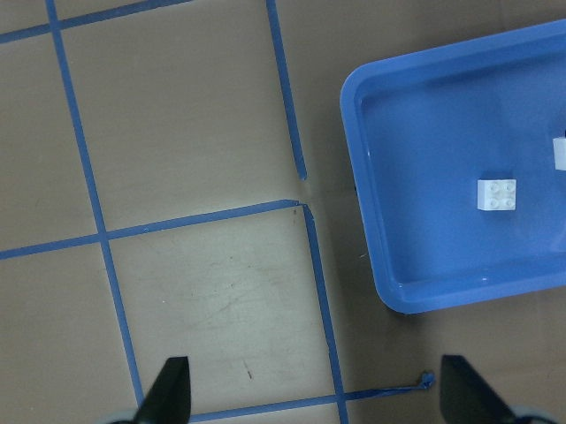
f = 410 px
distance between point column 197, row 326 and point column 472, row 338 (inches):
12.5
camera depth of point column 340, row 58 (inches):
17.4
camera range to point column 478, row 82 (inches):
17.2
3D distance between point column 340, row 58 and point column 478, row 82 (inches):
5.9
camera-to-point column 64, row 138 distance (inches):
18.4
